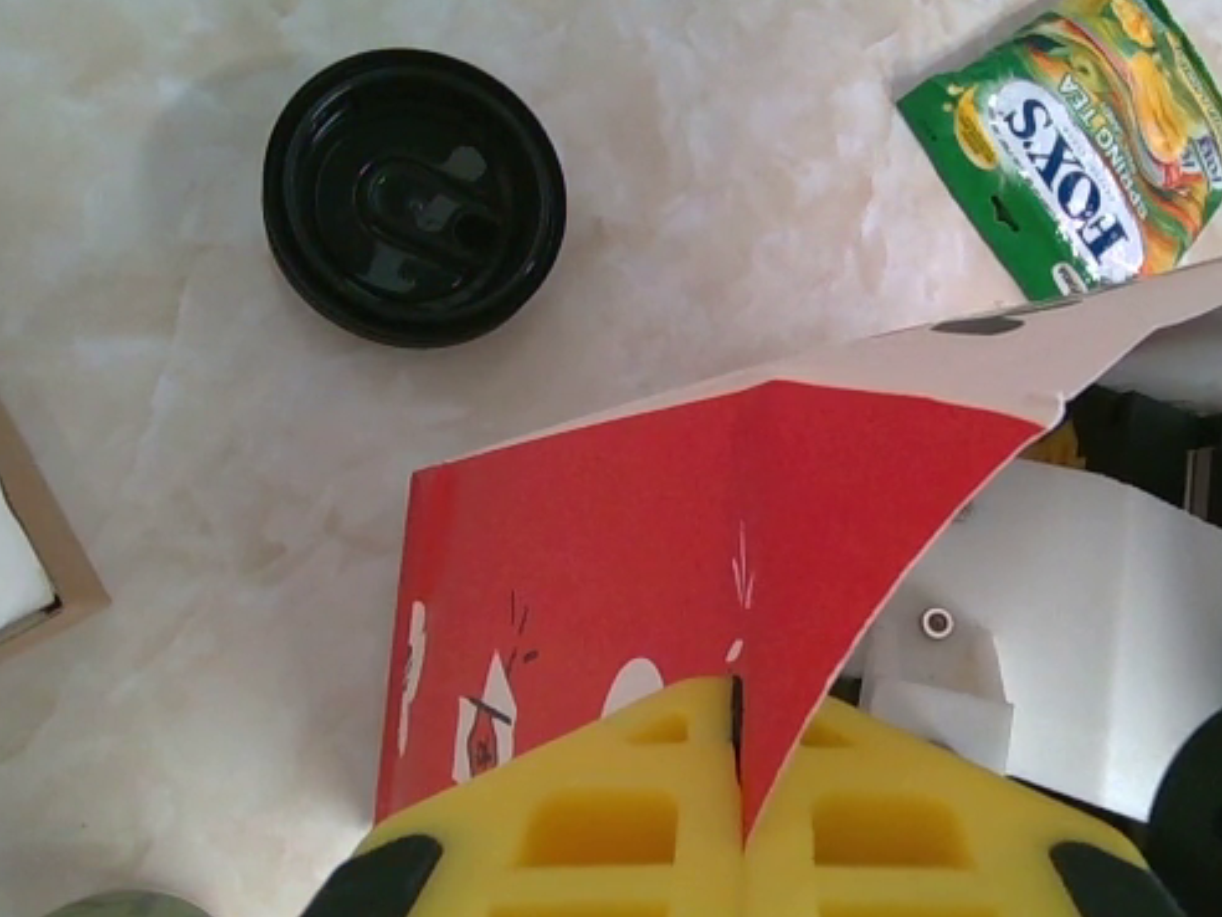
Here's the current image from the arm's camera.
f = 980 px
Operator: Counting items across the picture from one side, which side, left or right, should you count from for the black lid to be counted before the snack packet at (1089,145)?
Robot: left
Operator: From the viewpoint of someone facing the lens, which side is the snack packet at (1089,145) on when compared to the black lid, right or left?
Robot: left
